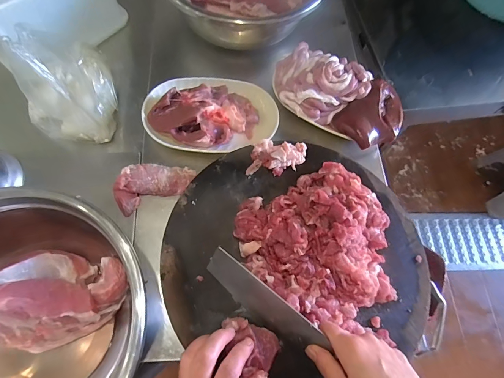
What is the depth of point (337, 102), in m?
0.470
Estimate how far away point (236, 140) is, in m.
0.475
